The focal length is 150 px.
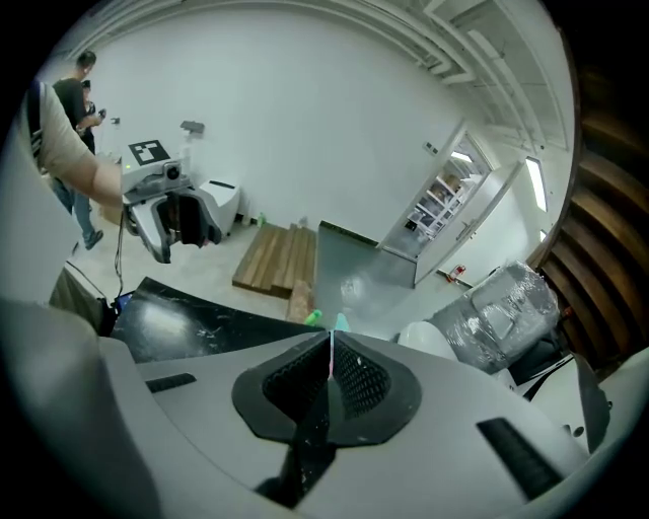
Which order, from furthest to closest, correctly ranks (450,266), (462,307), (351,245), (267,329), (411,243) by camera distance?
(411,243) > (450,266) > (351,245) > (462,307) > (267,329)

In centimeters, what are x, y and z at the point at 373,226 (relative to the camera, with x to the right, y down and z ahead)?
(57.3, -43.6, 203.2)

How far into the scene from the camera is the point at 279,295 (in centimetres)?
130.5

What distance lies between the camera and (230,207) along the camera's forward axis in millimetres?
1397

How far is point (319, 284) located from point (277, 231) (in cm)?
99.4

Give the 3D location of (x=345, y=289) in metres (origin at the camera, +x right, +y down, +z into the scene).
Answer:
(0.123, 0.284, 1.374)

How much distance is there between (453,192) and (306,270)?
4758 millimetres

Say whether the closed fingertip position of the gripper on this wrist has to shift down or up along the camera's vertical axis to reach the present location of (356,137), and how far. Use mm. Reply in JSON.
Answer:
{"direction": "up", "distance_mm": 1297}

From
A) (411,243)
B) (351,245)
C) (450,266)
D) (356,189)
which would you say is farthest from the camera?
(411,243)

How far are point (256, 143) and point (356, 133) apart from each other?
105.9 cm

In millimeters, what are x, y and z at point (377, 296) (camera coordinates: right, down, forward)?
(467, 389, 1498)

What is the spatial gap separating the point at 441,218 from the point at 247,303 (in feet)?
17.558

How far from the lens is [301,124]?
1.225 metres

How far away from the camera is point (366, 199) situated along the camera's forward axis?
1777mm

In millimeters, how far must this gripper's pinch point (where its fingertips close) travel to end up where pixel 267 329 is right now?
292

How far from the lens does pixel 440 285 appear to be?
2.432 metres

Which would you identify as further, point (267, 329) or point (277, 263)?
point (277, 263)

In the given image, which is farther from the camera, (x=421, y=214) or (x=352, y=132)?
(x=421, y=214)

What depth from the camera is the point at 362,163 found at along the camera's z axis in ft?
4.926

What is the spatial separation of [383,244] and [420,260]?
796mm

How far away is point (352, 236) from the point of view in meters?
2.127

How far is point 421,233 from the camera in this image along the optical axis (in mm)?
4017

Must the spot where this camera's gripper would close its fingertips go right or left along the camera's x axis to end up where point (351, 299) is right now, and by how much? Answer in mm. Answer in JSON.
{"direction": "right", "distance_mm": 179}

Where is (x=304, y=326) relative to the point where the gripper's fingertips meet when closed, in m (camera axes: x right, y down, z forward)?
(-0.064, 0.128, 0.273)

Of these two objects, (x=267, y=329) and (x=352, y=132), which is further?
(x=352, y=132)

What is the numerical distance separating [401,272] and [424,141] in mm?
1689

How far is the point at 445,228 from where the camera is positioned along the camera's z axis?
2.161 metres
